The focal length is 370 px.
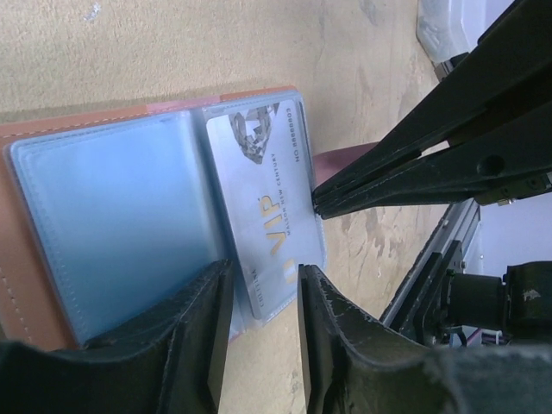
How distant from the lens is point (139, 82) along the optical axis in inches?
5.19

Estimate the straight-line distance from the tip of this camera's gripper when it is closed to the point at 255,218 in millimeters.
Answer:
22

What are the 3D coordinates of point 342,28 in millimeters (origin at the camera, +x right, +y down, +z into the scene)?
(46, -122, 253)

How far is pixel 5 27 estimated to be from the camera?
10.0cm

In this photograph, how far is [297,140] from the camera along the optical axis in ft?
0.565

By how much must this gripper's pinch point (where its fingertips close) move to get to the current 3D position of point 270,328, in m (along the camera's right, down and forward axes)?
(0.002, 0.038, 0.046)

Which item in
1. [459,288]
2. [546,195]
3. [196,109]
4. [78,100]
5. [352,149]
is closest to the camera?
[78,100]

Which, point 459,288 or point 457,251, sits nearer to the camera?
point 459,288

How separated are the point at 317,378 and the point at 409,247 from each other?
1.042 ft

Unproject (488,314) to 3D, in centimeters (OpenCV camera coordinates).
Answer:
(23.4, 11.8, 39.8)

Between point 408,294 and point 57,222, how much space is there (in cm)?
35.2

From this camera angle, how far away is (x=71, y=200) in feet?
0.331

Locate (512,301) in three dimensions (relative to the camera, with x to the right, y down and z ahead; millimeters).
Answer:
(250, 100, 382)

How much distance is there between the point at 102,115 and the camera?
11.6 cm

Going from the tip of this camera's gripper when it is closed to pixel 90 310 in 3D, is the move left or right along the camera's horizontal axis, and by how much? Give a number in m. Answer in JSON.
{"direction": "left", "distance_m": 0.048}

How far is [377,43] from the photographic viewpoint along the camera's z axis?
301 millimetres

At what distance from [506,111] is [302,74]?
0.384 ft

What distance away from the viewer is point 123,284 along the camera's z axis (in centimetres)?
11.4

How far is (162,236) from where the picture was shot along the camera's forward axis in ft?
0.409

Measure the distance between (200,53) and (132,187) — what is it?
7.0cm

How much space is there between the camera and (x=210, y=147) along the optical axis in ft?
0.447

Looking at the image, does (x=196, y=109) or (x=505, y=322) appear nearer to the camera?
(x=196, y=109)

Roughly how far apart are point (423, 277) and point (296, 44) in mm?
313

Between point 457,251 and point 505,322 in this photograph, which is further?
point 457,251

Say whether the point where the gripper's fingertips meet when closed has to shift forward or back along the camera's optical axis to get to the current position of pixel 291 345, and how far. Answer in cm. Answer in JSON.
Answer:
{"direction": "forward", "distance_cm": 6.2}

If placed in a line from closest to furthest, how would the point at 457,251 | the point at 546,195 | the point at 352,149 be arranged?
the point at 352,149 → the point at 457,251 → the point at 546,195
